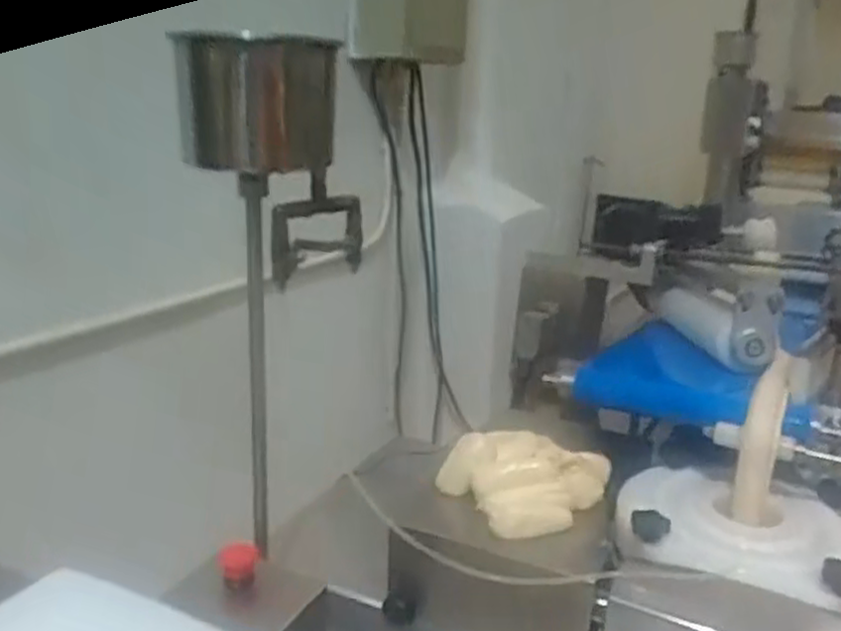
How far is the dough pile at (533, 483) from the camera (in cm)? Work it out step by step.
Endpoints: (434, 481), (608, 481)
Real size ≈ 20.6 cm
Apparent size = 608 - 434 = 174 px
Focal length ≈ 740 px
Distance from the camera = focal length · real size / apparent size = 740 · 20.6 / 174 = 87.6 cm
